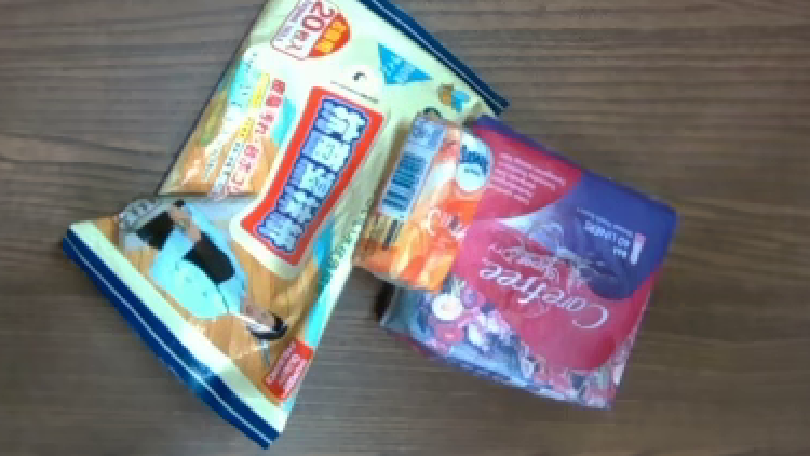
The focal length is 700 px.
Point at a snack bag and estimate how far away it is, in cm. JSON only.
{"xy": [221, 271], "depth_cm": 33.4}
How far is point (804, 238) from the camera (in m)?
0.465
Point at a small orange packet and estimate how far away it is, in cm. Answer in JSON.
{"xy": [433, 193], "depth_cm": 31.0}
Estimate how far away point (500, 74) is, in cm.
40.6
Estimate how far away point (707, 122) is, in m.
0.441
